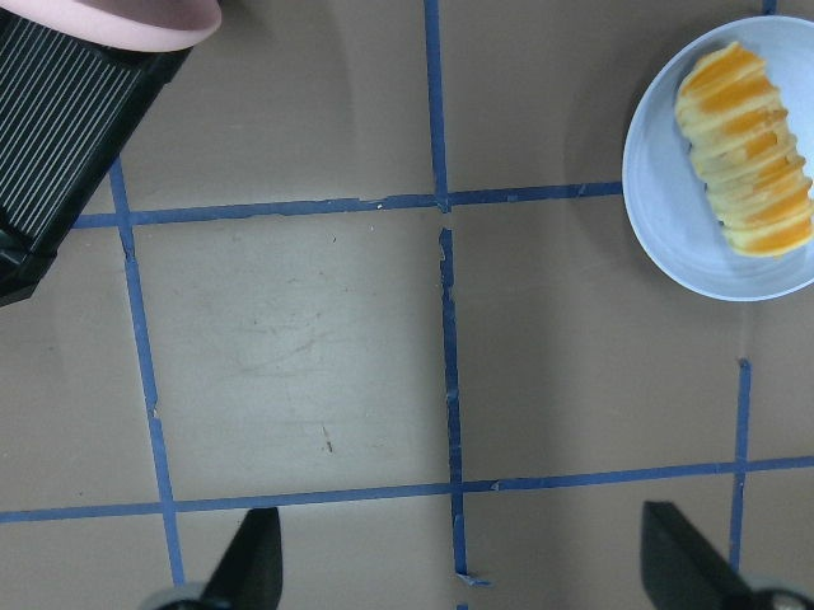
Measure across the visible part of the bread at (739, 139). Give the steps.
True size ≈ 15.0 cm
Edge pixels: (709, 53), (781, 254)
Size in pixels = √((781 - 709)² + (254 - 53)²) = 214 px
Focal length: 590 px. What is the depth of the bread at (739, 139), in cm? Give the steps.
Depth = focal length · true size / size in pixels = 590 · 15.0 / 214 = 41.4 cm
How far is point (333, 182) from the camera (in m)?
0.44
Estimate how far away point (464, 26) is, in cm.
42.3
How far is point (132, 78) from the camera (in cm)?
40.2
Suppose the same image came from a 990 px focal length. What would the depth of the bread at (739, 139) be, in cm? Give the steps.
Depth = focal length · true size / size in pixels = 990 · 15.0 / 214 = 69.4 cm
